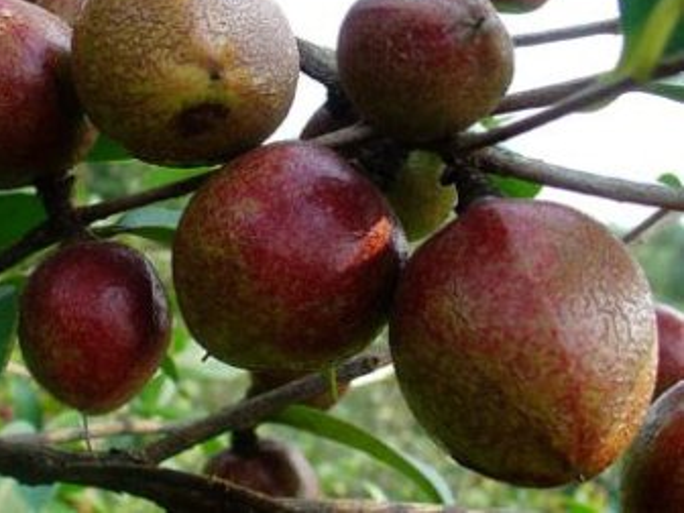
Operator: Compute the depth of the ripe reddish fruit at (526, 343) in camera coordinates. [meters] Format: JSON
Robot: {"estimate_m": 0.249}
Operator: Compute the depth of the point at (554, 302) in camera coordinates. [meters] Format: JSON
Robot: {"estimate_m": 0.250}
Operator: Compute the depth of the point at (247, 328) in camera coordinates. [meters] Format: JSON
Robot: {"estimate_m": 0.266}
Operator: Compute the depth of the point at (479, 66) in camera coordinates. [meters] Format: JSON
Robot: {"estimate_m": 0.263}
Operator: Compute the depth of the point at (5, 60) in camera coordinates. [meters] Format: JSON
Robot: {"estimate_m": 0.298}
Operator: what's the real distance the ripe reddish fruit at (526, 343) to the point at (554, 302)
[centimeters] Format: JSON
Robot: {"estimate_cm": 0.7}
